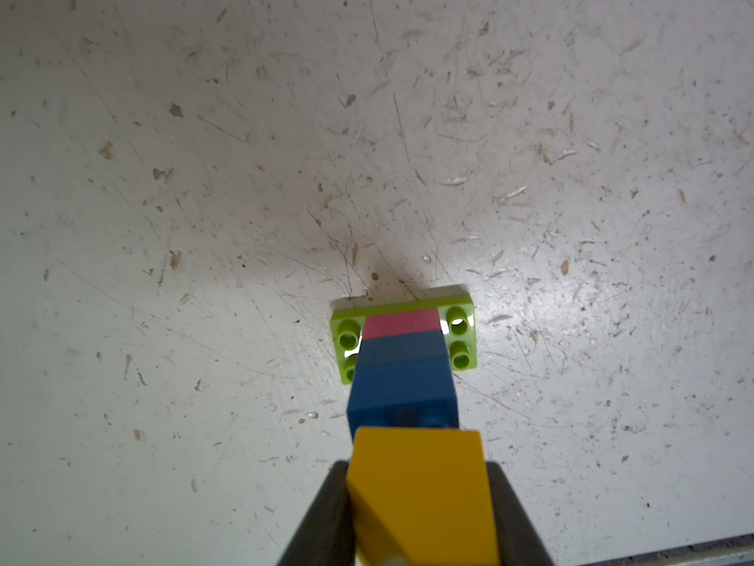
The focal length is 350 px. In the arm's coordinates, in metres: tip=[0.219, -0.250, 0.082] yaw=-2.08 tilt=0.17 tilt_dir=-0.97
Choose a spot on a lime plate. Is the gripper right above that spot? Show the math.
Lime plate: pixel (460, 318)
Where the gripper would land: (405, 347)
Gap right in the picture ≈ 0.024 m
Gap up in the picture ≈ 0.017 m
Picture right, in the arm's axes = (cos(yaw), sin(yaw)) = (cos(-2.08), sin(-2.08)) = (-0.487, -0.873)
Picture up, in the arm's axes = (-sin(yaw), cos(yaw)) = (0.873, -0.487)
Move = gap right * picture right + gap up * picture up = 0.024 * (-0.487, -0.873) + 0.017 * (0.873, -0.487) = (0.003, -0.029) m
New position = tip + move = (0.219, -0.250) + (0.003, -0.029) = (0.222, -0.279) m
Distance to move = sqrt(0.003^2 + (-0.029)^2) = 0.029 m
Lined up (within 0.02 m)? 0.029 >= 0.02, so no
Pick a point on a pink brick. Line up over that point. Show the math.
Pink brick: pixel (401, 323)
Where the gripper would land: (405, 347)
Gap right in the picture ≈ -0.002 m
Gap up in the picture ≈ 0.020 m
Picture right, in the arm's axes = (cos(yaw), sin(yaw)) = (cos(-2.08), sin(-2.08)) = (-0.487, -0.873)
Picture up, in the arm's axes = (-sin(yaw), cos(yaw)) = (0.873, -0.487)
Move = gap right * picture right + gap up * picture up = -0.002 * (-0.487, -0.873) + 0.020 * (0.873, -0.487) = (0.018, -0.008) m
New position = tip + move = (0.219, -0.250) + (0.018, -0.008) = (0.237, -0.258) m
Distance to move = sqrt(0.018^2 + (-0.008)^2) = 0.01970 m
Lined up to begin with (within 0.02 m)? 0.01970 < 0.02, so yes
